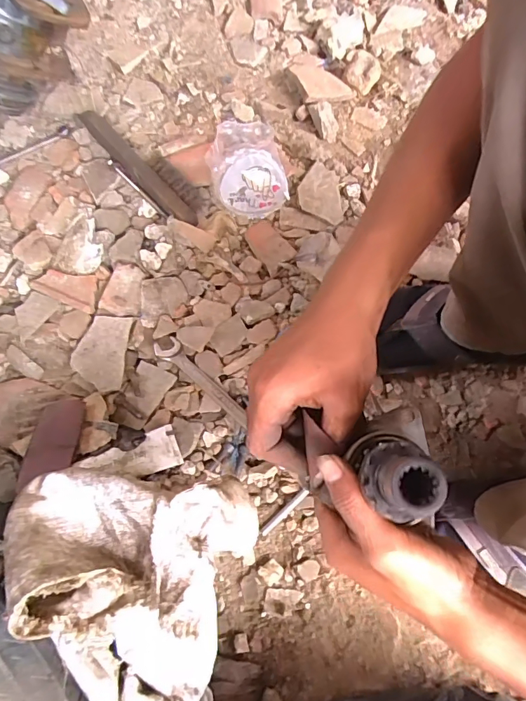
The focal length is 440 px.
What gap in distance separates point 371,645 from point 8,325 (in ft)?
1.776

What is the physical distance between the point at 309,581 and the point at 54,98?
73.3 cm

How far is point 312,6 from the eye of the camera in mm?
731

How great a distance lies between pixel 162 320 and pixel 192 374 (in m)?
0.082

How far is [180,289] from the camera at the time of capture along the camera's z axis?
560 mm

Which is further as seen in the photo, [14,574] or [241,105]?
[241,105]

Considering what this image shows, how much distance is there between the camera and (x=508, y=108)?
202 millimetres

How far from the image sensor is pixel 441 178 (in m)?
0.304

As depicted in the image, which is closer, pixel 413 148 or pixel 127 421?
pixel 413 148

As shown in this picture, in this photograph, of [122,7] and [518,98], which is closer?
[518,98]

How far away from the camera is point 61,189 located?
23.43 inches

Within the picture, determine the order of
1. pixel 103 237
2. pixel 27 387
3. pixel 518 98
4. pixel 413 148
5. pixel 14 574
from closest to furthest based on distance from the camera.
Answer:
pixel 518 98 < pixel 14 574 < pixel 413 148 < pixel 27 387 < pixel 103 237

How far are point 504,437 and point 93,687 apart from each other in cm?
47.7

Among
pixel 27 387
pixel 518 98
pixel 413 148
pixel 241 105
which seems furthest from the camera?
pixel 241 105

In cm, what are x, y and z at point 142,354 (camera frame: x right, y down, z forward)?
(-14.7, 0.5, 53.6)

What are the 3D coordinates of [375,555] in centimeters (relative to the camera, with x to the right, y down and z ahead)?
(6.5, 11.8, 25.3)

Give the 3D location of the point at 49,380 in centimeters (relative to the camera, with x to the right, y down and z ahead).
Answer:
(-25.0, 3.5, 51.6)

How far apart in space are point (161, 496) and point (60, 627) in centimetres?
10.0

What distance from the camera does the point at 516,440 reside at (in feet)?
1.689

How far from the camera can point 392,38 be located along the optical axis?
0.694m

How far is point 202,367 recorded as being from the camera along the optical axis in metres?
0.521

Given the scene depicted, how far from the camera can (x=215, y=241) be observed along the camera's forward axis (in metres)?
0.577

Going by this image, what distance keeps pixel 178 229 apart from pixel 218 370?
18.2 cm
